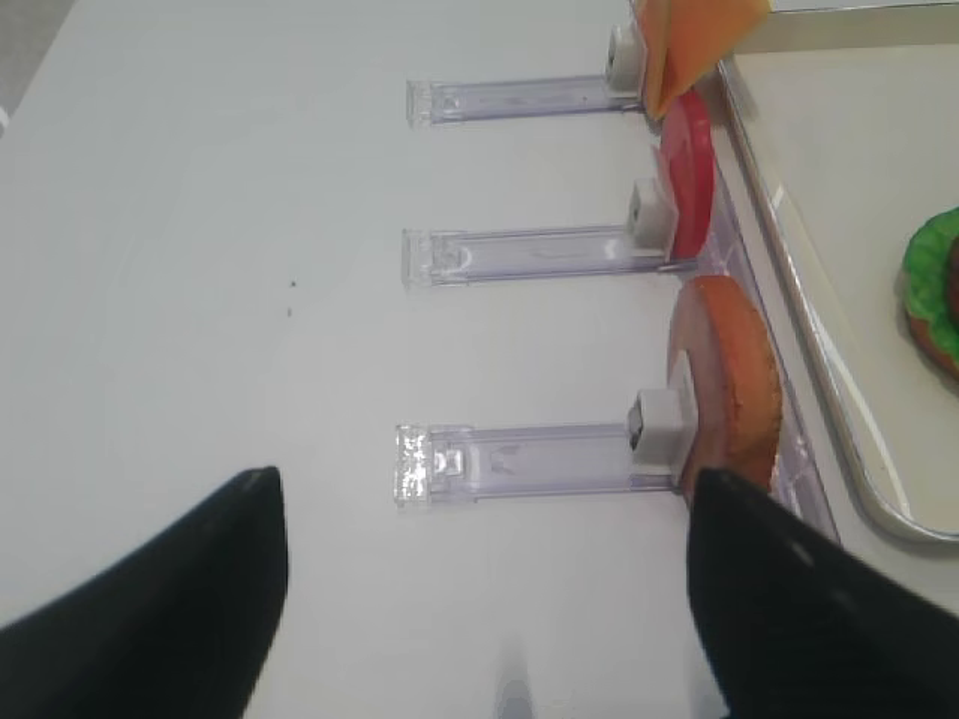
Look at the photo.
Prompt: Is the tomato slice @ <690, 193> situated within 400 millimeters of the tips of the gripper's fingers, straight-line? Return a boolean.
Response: True

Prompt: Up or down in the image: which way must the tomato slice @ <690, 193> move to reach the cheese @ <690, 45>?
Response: Up.

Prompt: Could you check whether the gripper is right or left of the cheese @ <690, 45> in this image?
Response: Left.

